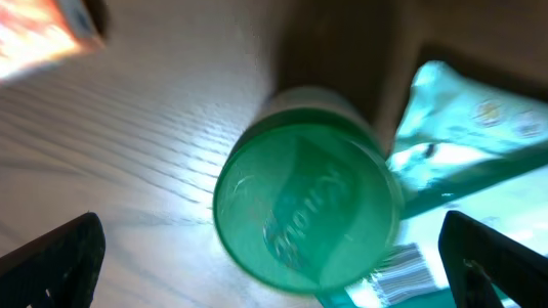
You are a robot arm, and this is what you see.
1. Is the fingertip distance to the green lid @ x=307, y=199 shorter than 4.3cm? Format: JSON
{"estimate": true}
